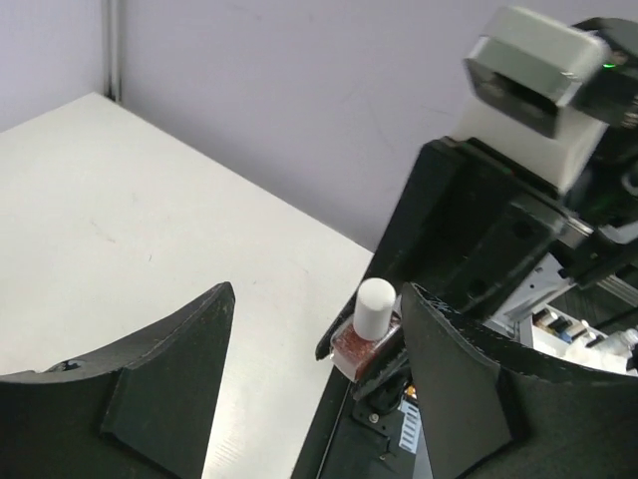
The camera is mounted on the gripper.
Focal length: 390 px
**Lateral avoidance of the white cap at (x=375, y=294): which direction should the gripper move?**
left

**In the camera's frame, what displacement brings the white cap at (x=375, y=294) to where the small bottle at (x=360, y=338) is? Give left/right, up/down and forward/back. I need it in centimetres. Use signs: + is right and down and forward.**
[-0.4, +2.3, +2.0]

